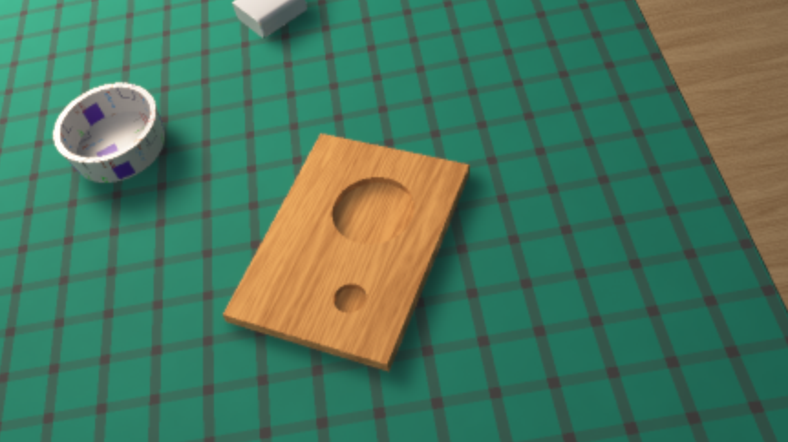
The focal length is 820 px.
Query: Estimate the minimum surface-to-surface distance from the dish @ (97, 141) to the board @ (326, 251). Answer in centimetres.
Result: 11.2
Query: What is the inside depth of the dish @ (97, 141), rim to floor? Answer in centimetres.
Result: 2.4
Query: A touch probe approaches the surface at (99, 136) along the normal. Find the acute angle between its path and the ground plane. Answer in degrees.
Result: 89
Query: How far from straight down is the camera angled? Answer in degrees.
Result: 36
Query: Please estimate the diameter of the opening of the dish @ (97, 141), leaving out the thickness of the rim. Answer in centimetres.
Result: 6.8
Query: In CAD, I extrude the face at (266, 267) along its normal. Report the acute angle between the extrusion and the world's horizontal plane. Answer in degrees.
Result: 90
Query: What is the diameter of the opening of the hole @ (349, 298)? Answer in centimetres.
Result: 2.0
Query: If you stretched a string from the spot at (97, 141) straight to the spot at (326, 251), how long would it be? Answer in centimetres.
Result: 21.4
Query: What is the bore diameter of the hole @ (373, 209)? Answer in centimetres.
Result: 5.4
